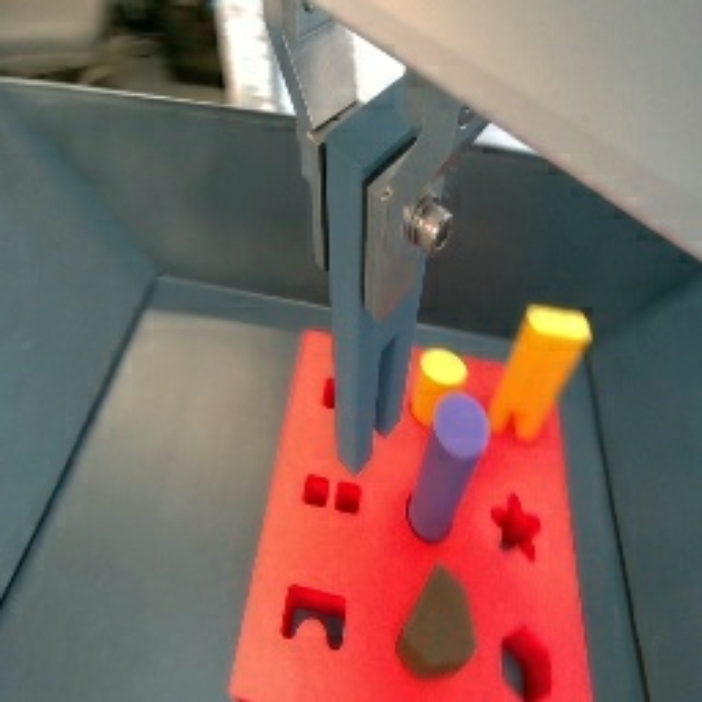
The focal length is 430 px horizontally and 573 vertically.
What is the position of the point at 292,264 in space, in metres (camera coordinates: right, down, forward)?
(-0.055, -0.070, 0.464)

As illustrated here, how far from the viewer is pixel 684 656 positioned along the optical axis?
0.999 feet

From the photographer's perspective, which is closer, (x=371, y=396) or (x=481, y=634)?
(x=371, y=396)

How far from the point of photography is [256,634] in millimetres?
283

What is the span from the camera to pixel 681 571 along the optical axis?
1.061ft

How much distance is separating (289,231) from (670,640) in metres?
0.413

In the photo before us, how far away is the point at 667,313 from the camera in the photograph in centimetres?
40.0

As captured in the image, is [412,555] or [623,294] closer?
[412,555]

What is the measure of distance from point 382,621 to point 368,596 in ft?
0.049

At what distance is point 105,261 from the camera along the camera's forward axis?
0.453 meters

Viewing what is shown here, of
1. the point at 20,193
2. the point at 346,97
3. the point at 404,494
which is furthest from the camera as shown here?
the point at 20,193

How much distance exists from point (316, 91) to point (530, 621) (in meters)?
0.292

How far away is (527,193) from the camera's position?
0.390m

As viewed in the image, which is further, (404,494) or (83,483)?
(83,483)

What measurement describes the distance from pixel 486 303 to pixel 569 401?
4.39 inches

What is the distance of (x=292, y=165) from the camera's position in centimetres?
41.2

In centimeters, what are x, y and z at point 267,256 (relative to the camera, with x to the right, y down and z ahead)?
(-8.2, -7.7, 46.3)

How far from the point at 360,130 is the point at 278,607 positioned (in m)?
0.250

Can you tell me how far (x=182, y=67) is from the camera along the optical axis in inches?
84.69

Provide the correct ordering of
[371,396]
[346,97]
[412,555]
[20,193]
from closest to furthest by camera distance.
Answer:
[346,97] → [371,396] → [412,555] → [20,193]

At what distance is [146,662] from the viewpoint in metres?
0.318

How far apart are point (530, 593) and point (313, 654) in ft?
0.506

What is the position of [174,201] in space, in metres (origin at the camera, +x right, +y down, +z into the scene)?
(-0.177, -0.118, 0.447)
